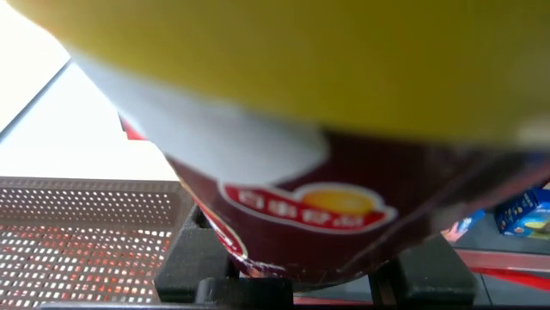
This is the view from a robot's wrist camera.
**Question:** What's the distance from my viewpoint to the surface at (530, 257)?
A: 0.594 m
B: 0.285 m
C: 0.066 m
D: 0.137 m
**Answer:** A

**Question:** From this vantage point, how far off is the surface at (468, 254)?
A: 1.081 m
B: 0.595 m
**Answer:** B

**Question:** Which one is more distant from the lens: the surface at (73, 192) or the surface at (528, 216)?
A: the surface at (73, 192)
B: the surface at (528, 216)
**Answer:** B

